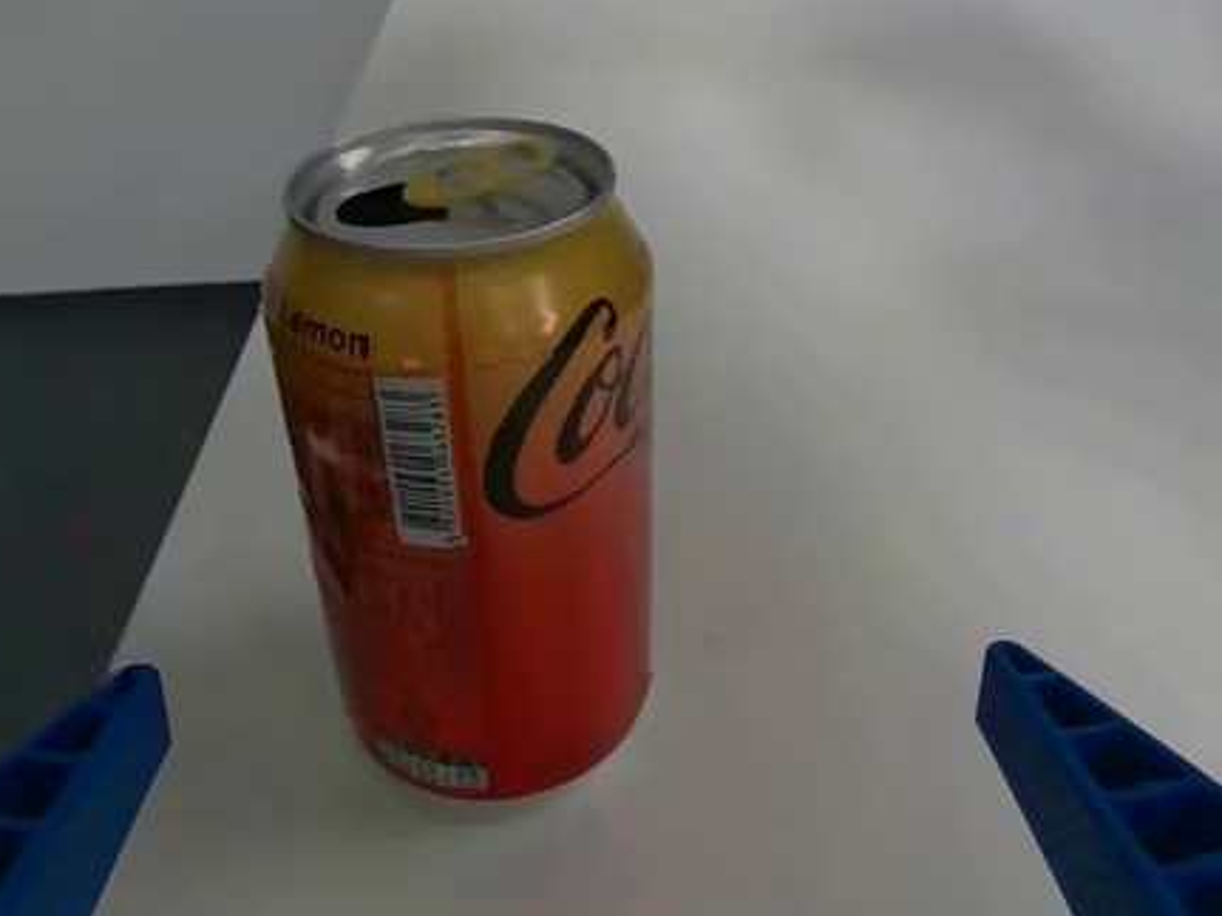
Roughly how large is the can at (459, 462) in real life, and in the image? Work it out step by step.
Actual size ~ 12.8 cm
Endpoints: (459, 123), (459, 798)
Apparent size = 798 - 123 = 675 px
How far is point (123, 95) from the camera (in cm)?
173.3
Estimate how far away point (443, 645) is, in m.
0.192
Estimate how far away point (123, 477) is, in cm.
157.1
